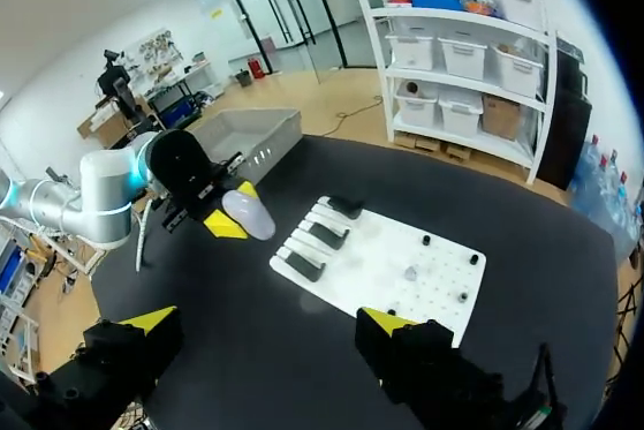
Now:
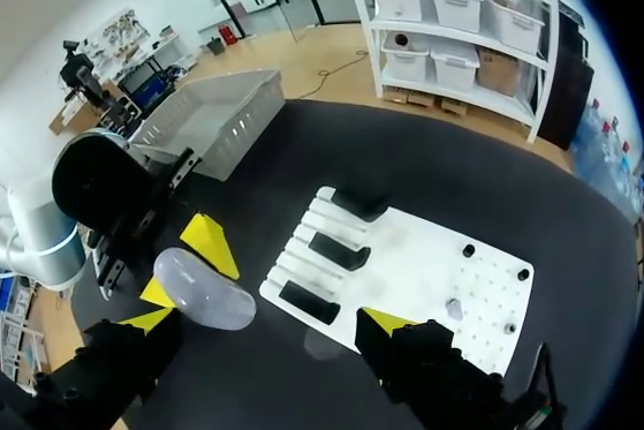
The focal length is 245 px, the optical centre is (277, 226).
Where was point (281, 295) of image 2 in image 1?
[285, 260]
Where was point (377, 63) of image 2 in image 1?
[390, 109]
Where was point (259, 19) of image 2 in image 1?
[287, 56]
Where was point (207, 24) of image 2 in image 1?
[238, 56]
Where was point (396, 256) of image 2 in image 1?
[371, 242]
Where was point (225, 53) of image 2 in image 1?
[252, 86]
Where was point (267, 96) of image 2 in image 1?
[288, 130]
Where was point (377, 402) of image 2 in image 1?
[352, 348]
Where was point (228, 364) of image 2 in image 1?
[237, 318]
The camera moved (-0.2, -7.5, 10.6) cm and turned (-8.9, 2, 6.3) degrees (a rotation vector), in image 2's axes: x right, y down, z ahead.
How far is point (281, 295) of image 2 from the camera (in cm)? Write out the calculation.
In image 1: (285, 260)
Lens distortion: small
Corrected for the turn = (285, 260) rotated by (8.9, -2, -6.3) degrees = (278, 221)
Disparity in y = 221 - 295 = -74 px
Pixels from centre = 221 - 226 = -5 px
Depth = (focal length × move down - pixels from centre × move ahead) / disparity = (245 × (-7.5) - (-5) × 10.6) / (-74) = (-1837.5 - (-53)) / (-74) = -1784.5 / (-74) = 24.1 cm
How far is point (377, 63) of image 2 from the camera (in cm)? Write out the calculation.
In image 1: (390, 109)
Lens distortion: too large to triangulate
Depth by eye ≈ 121.6 cm
